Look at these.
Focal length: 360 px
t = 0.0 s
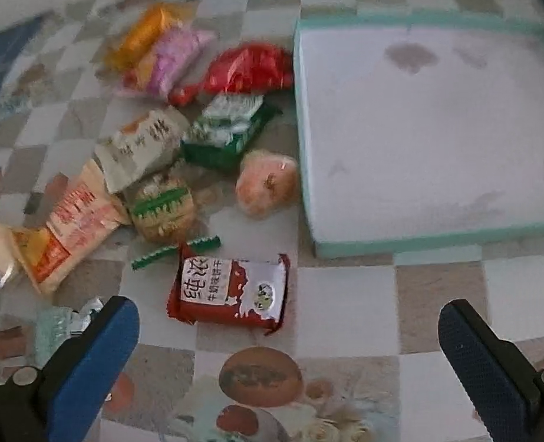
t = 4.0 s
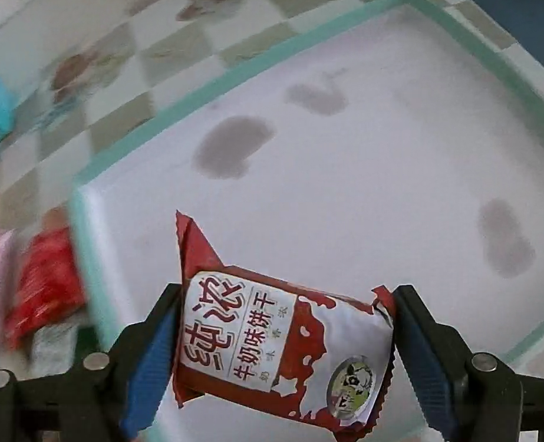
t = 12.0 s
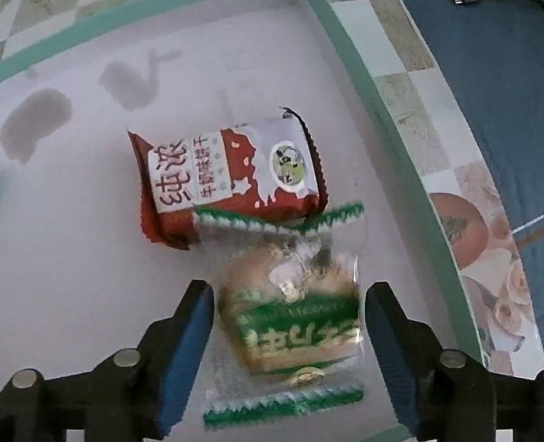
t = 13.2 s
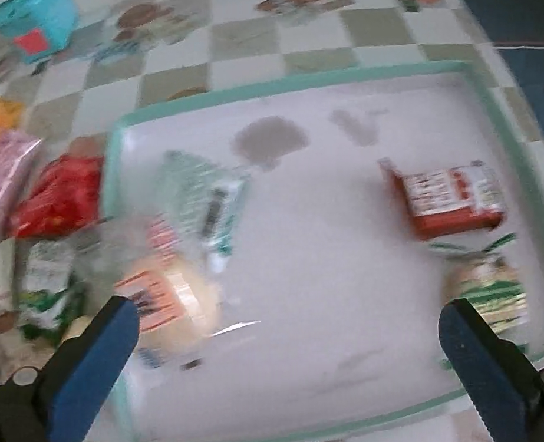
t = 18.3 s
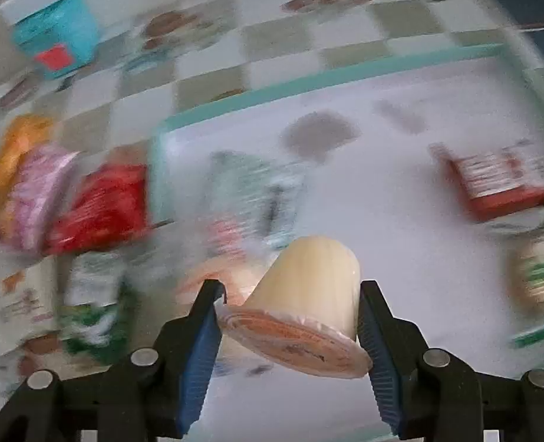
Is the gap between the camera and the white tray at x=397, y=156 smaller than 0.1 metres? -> no
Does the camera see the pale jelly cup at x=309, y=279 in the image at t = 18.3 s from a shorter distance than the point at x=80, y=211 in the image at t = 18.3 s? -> yes
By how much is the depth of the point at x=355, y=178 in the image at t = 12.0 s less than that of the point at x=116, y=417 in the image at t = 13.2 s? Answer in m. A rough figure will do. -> 0.04
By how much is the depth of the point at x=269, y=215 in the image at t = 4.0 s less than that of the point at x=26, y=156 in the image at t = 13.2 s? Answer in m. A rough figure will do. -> 0.04
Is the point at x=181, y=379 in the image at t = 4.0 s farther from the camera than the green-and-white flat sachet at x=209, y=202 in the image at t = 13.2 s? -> no
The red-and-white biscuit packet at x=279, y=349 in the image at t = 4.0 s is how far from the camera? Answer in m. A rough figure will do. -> 0.09
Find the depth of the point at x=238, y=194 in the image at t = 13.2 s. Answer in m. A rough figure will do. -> 0.23
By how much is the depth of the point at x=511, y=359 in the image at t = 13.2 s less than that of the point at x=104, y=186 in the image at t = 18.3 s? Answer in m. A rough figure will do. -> 0.16
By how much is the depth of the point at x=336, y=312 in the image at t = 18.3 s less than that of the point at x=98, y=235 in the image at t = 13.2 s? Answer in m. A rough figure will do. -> 0.09
